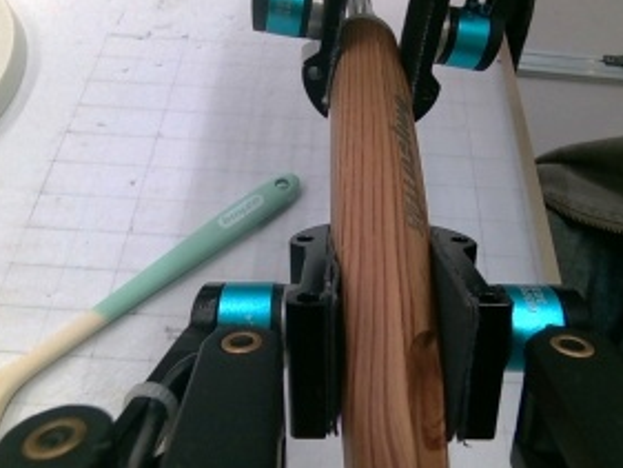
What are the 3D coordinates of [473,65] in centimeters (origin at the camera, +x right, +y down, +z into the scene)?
(4.5, -4.7, 13.3)

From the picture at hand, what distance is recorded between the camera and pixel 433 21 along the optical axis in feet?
0.414

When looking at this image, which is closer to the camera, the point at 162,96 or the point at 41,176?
the point at 41,176

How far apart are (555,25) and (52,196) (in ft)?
4.345

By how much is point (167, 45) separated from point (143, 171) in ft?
0.312

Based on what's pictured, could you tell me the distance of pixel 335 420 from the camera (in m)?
0.081

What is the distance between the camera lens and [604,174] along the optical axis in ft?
1.199

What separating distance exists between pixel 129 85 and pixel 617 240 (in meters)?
0.336

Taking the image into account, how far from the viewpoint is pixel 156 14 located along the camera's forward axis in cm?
30.9

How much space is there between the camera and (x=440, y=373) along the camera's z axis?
7.9 centimetres

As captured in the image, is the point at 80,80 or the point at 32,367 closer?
the point at 32,367

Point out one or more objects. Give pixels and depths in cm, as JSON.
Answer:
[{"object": "wooden handle", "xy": [384, 253], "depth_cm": 8.6}]

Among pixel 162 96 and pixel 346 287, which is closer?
pixel 346 287

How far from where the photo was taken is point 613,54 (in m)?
1.166

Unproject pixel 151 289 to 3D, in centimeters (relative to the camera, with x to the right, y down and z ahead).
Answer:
(-6.8, 2.4, 20.9)

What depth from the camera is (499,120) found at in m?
0.267

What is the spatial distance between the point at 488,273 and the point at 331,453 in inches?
4.16

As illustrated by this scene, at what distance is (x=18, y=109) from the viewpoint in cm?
26.6
